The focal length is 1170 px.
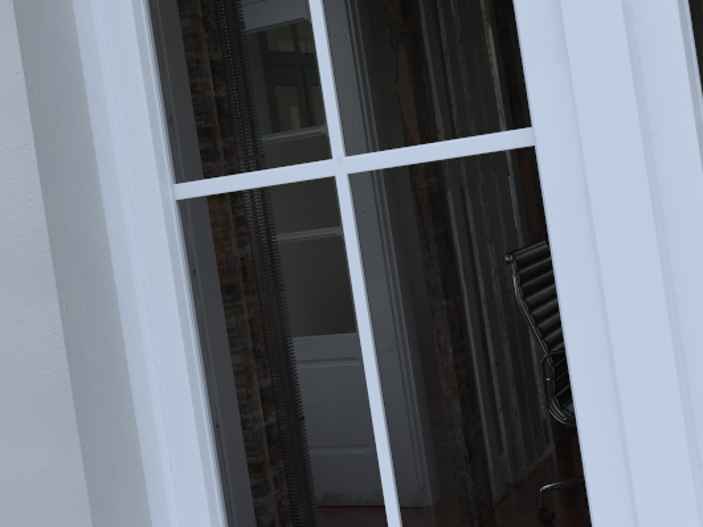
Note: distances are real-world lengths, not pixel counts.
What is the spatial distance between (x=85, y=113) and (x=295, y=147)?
10.9 ft

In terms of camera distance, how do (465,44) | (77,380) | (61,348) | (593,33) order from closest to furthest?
(593,33)
(77,380)
(61,348)
(465,44)

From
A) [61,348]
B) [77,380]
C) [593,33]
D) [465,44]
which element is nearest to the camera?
[593,33]

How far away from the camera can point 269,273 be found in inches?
136

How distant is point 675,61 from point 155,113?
723 millimetres

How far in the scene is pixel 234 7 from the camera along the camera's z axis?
11.2ft

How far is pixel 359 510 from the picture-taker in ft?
16.4

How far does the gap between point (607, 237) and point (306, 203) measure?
364 centimetres

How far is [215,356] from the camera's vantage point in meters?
3.22

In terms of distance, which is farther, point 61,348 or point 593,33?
point 61,348

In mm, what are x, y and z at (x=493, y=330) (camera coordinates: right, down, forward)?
(594, 279, 4996)

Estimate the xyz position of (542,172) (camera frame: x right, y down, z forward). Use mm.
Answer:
(227, -109, 1407)

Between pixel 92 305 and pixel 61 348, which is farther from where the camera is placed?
pixel 61 348

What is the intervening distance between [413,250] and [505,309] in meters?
2.75

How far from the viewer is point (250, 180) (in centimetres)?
161

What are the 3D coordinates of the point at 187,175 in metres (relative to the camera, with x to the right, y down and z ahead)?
(-0.45, -0.24, 3.18)

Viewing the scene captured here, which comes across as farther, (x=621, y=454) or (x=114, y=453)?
(x=114, y=453)

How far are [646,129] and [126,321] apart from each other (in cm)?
78

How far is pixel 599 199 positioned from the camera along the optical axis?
53.8 inches

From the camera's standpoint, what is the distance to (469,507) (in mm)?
4512

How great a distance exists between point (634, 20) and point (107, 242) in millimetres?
797

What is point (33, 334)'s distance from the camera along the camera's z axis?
76.6 inches

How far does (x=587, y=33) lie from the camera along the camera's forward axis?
1.34 meters
